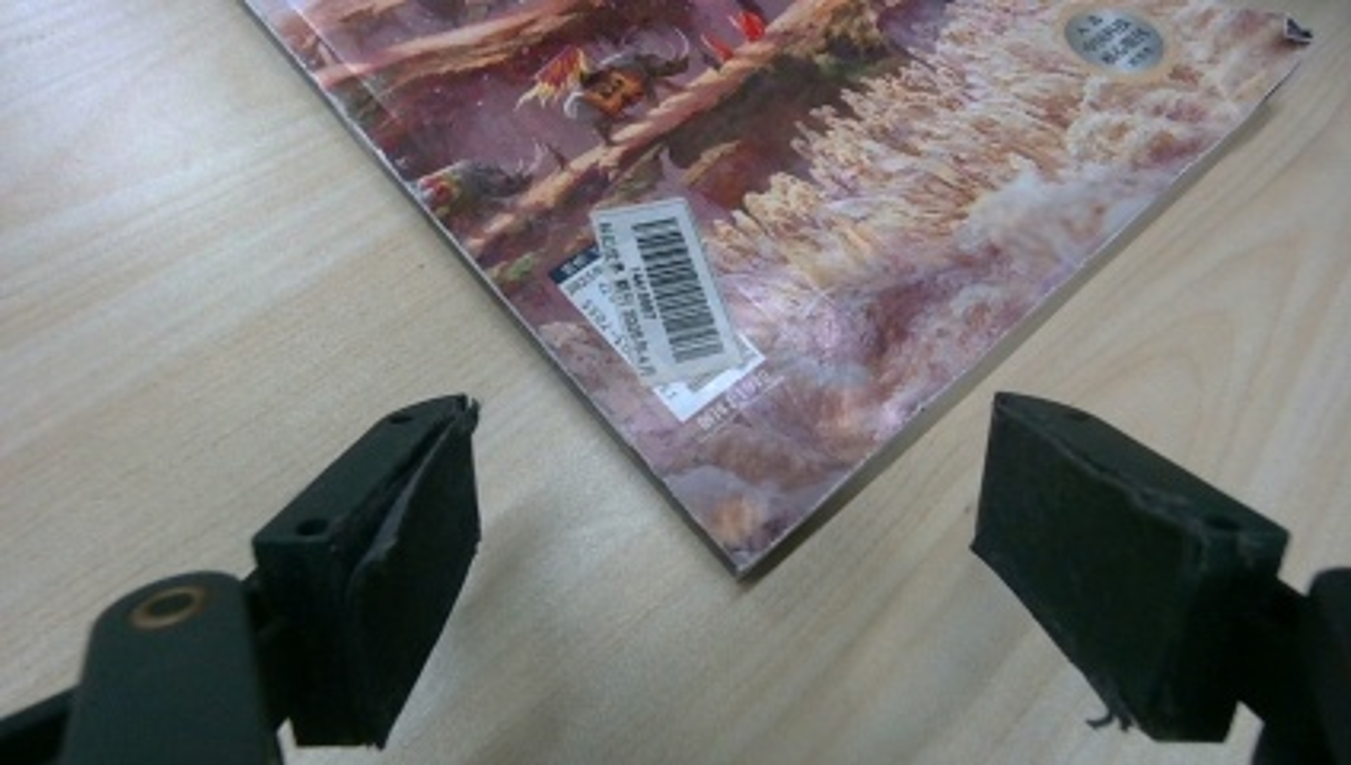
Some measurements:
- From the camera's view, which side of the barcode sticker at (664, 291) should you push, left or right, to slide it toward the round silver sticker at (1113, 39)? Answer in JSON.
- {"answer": "left"}
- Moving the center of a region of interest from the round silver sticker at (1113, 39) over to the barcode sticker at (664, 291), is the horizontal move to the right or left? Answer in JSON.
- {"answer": "left"}
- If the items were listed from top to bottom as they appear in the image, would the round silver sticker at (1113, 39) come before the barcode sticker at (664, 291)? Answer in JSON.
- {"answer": "yes"}
